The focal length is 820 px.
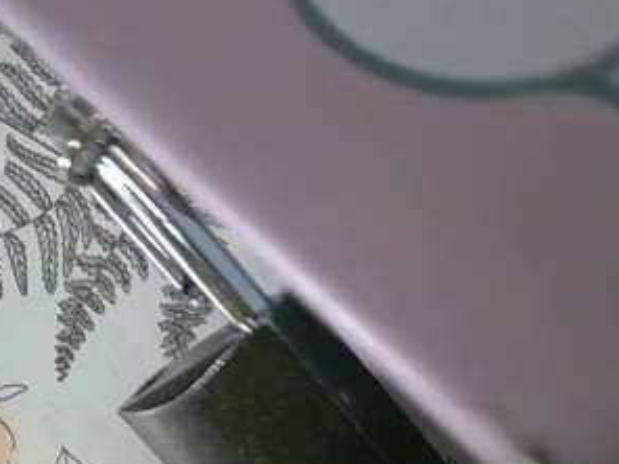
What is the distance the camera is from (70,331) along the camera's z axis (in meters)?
0.127

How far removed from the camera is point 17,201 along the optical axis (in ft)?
0.448

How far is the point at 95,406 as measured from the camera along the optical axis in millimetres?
122

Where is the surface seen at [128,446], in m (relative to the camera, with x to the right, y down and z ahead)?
(-0.027, 0.032, 0.118)

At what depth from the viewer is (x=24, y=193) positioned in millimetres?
137

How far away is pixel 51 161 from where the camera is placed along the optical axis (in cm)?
13.7

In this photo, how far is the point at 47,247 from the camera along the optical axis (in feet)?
0.435

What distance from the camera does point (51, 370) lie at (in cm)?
12.6

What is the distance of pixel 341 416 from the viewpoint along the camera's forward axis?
3.40 inches

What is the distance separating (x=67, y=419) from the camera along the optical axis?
0.401ft
